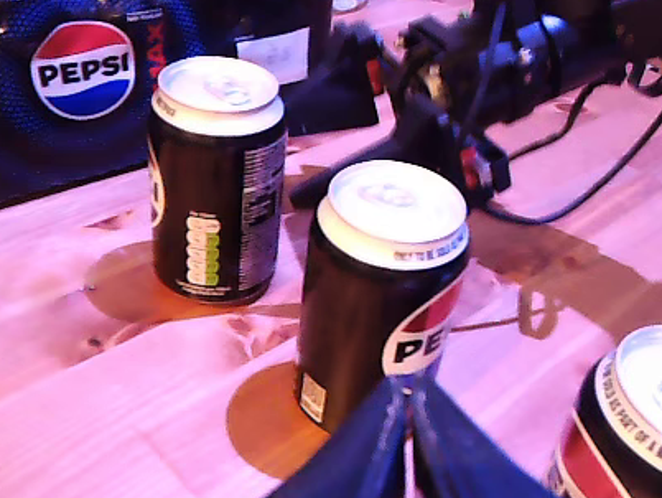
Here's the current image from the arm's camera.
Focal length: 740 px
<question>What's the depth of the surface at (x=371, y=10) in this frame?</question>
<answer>770 millimetres</answer>
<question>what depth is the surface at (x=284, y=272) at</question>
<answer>423 millimetres</answer>
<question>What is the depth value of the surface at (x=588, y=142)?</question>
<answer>593 millimetres</answer>
